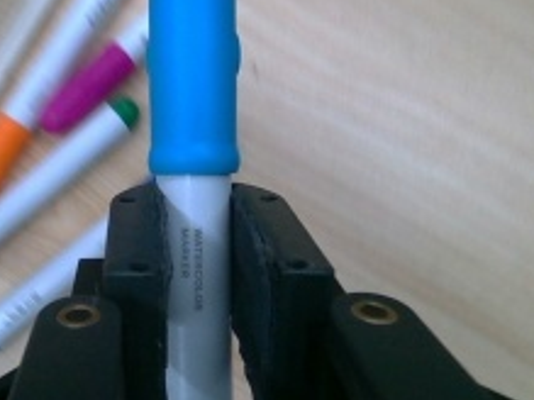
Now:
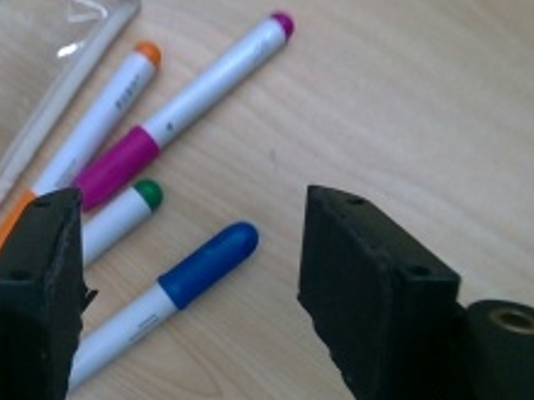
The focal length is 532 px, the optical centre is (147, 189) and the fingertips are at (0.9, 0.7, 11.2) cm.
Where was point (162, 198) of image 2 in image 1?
[138, 116]
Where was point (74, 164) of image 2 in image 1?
[47, 85]
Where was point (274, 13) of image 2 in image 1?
out of view
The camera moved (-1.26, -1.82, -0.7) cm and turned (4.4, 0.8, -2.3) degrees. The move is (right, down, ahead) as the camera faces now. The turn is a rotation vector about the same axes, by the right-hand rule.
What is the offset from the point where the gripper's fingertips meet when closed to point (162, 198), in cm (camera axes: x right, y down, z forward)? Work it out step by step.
In image 1: (138, 116)
Lens distortion: small
With the camera's turn undone = (138, 116) rotated by (-4.4, -0.8, 2.3) degrees = (133, 157)
Disparity in y = 157 − 198 = -41 px
Pixels from centre = 157 − 189 = -32 px
Depth = (focal length × move down − pixels from centre × move ahead) ÷ disparity = (532 × (-1.82) − (-32) × (-0.7)) ÷ (-41) = (-968.24 − 22.4) ÷ (-41) = -990.64 ÷ (-41) = 24.2 cm
Right of the camera = (x − centre x) × depth ÷ focal length = (162 − 147) × 24.2 ÷ 532 = 0.7 cm
Down from the camera = (y − centre y) × depth ÷ focal length = (198 − 189) × 24.2 ÷ 532 = 0.4 cm
From the fingertips = (right, down, depth) − fingertips = (0.7, 0.4, 24.2) − (0.9, 0.7, 11.2) = (-0.2, -0.3, 13.0) cm
Between the fingers? no
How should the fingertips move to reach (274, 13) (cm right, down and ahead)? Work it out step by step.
In image 1: out of view, so can't triangulate
Depth by eye ≈ 25.2 cm
Right of the camera = (x − centre x) × depth ÷ focal length = (274 − 147) × 25.2 ÷ 532 = 6.0 cm
Down from the camera = (y − centre y) × depth ÷ focal length = (13 − 189) × 25.2 ÷ 532 = -8.3 cm
From the fingertips = (right, down, depth) − fingertips = (6.0, -8.3, 25.2) − (0.9, 0.7, 11.2) = (5.1, -9.0, 14.0) cm
Between the fingers? no
